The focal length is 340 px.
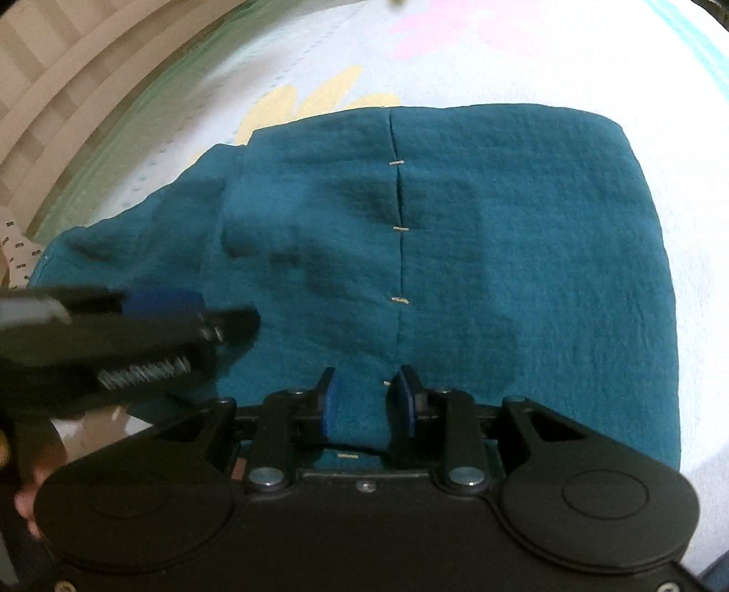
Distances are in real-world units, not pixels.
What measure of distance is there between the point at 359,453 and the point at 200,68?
70.9cm

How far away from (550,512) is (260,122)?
12.20 inches

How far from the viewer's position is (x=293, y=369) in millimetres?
131

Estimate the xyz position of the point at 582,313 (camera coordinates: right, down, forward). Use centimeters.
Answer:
(7.6, 0.2, 10.6)

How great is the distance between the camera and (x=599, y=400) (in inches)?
3.75

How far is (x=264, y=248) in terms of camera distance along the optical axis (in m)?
0.149

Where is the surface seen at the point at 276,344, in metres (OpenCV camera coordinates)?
(-0.039, 0.015, 0.136)

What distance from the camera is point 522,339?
11.0 cm

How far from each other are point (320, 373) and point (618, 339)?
0.113 meters

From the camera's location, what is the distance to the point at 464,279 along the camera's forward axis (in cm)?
12.2

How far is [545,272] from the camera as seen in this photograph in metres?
0.114

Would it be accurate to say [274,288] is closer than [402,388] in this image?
No

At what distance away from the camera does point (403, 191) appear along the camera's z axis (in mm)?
137

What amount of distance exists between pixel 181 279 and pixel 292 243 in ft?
0.245

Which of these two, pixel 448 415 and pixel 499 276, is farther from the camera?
pixel 499 276

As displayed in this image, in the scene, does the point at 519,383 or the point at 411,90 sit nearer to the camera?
the point at 519,383

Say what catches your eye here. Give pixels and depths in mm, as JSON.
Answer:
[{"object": "pants", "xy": [456, 236], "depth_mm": 127}]

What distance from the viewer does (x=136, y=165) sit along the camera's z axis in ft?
1.118
